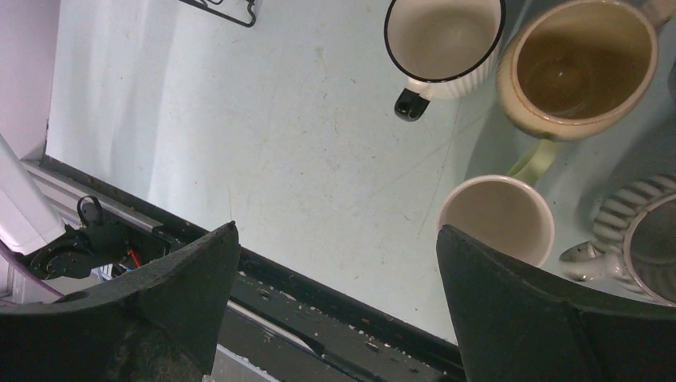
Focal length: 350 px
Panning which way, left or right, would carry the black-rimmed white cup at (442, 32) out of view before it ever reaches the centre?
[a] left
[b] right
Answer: a
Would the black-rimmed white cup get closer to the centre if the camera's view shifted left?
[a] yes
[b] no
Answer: b
